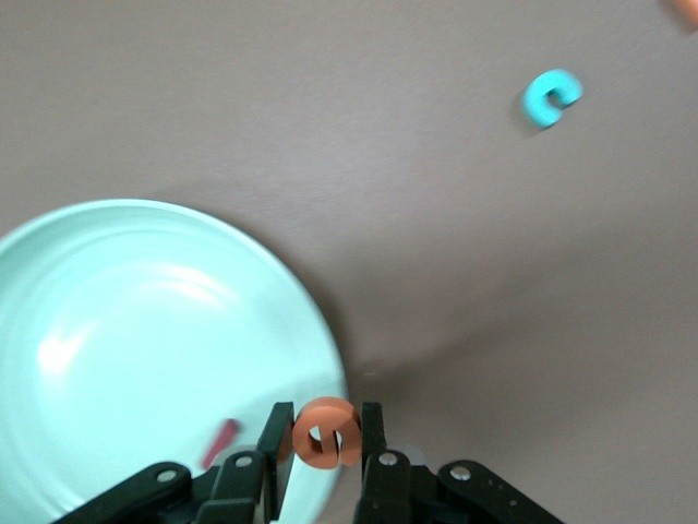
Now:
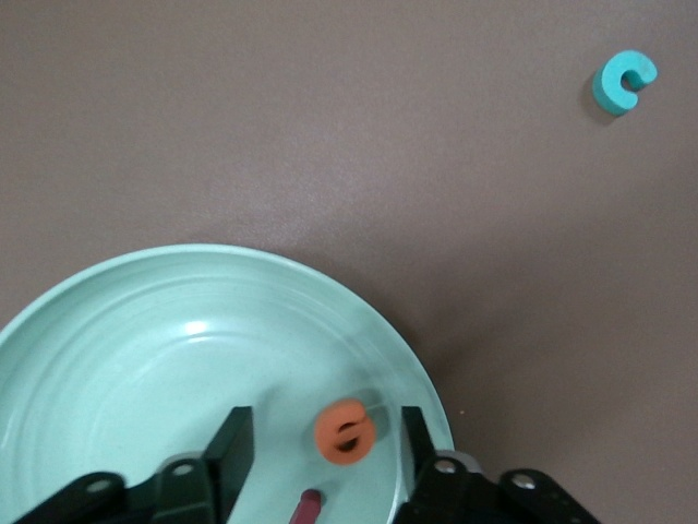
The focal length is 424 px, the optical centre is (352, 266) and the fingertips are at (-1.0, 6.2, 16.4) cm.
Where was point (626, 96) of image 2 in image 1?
[550, 113]
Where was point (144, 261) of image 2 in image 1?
[116, 209]
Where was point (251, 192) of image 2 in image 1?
[209, 161]
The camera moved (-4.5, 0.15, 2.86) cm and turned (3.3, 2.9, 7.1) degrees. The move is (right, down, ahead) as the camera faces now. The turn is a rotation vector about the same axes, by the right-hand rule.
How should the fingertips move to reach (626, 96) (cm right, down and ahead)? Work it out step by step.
In image 1: (550, 113)
Lens distortion: small
Without the rotation = (550, 113) rotated by (-3.3, -2.9, -7.1) degrees = (503, 122)
Shift in x = 503 - 626 = -123 px
Pixels from centre = 503 - 352 = 151 px
Depth = (focal length * move right - pixels from centre * move ahead) / shift = (424 * (-4.5) - 151 * 2.86) / (-123) = (-1908 - 431.86) / (-123) = -2339.86 / (-123) = 19.0 cm
Right of the camera = (x - centre x) * depth / focal length = (626 - 352) * 19.0 / 424 = 12.3 cm
Down from the camera = (y - centre y) * depth / focal length = (96 - 266) * 19.0 / 424 = -7.6 cm
Offset = (right, down, depth) - fingertips = (12.3, -7.6, 19.0) - (-1.0, 6.2, 16.4) = (13.3, -13.8, 2.6) cm
Would closing now pinch that exact spot? no
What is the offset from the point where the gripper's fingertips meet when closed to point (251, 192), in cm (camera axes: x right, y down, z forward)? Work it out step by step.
In image 1: (209, 161)
Lens distortion: small
Without the rotation = (209, 161) rotated by (-3.3, -2.9, -7.1) degrees = (176, 205)
Shift in x = 176 - 251 = -75 px
Pixels from centre = 176 - 352 = -176 px
Depth = (focal length * move right - pixels from centre * move ahead) / shift = (424 * (-4.5) - (-176) * 2.86) / (-75) = (-1908 - (-503.36)) / (-75) = -1404.64 / (-75) = 18.7 cm
Right of the camera = (x - centre x) * depth / focal length = (251 - 352) * 18.7 / 424 = -4.5 cm
Down from the camera = (y - centre y) * depth / focal length = (192 - 266) * 18.7 / 424 = -3.3 cm
Offset = (right, down, depth) - fingertips = (-4.5, -3.3, 18.7) - (-1.0, 6.2, 16.4) = (-3.5, -9.5, 2.3) cm
Would closing now pinch that exact spot? no
